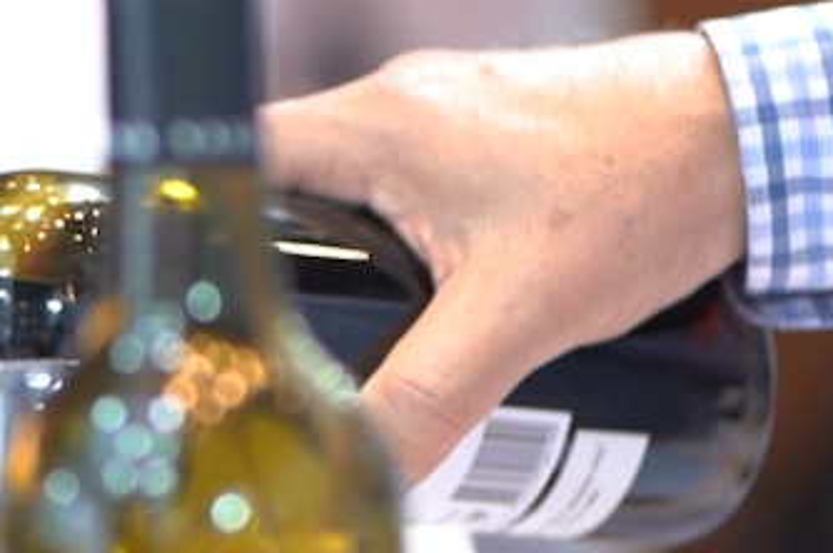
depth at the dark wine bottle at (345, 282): 42.1 inches.
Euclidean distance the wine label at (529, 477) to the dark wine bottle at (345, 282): 2.6 inches.
